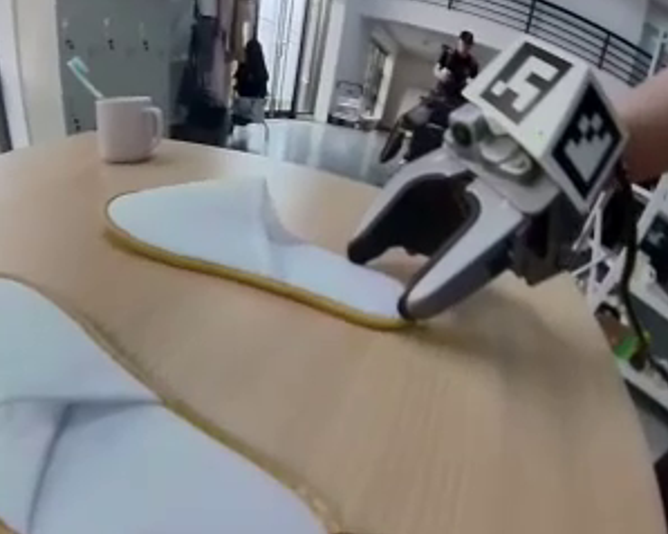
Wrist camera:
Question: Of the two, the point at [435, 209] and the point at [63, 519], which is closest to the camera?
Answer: the point at [63, 519]

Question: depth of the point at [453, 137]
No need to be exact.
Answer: 25 centimeters

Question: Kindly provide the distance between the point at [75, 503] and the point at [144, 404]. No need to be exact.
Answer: 4 centimeters

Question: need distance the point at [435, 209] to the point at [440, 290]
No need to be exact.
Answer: 10 centimeters

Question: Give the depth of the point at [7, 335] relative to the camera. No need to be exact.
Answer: 9 centimeters

